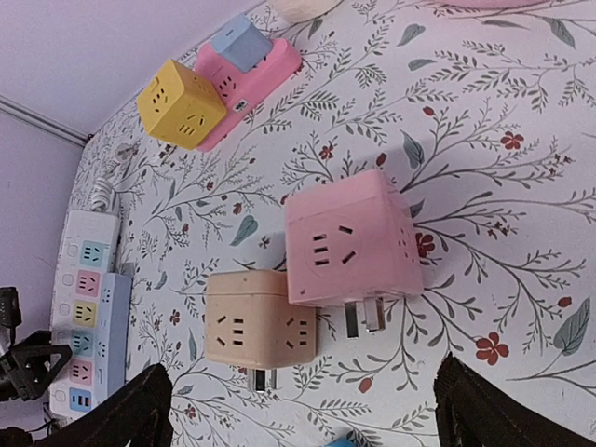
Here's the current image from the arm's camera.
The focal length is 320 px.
Question: Would a depth camera at this viewpoint give the yellow cube at (181, 106) a greater depth reading than the pink block at (350, 239)? Format: JSON
Answer: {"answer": "yes"}

Question: A speaker who always confuses left and right asks for 'the left one' of the yellow cube at (181, 106) and the pink block at (350, 239) in this picture. Which do they actually want, the yellow cube at (181, 106) or the pink block at (350, 239)? Format: JSON
Answer: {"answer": "the pink block"}

Question: If the pink block at (350, 239) and the yellow cube at (181, 106) were slid sideways until both sat on one line of sight from the camera, which would be hidden behind the other, the pink block at (350, 239) or the yellow cube at (181, 106)? Format: JSON
Answer: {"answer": "the yellow cube"}

Question: If the yellow cube at (181, 106) and the pink block at (350, 239) swapped places, which one would move rightward in the picture, the pink block at (350, 239) or the yellow cube at (181, 106)? Format: JSON
Answer: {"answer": "the yellow cube"}

Question: In top-left-origin pixel coordinates, is the y of the pink block at (350, 239) minus the y of the yellow cube at (181, 106) positive or negative? Format: JSON
Answer: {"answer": "positive"}

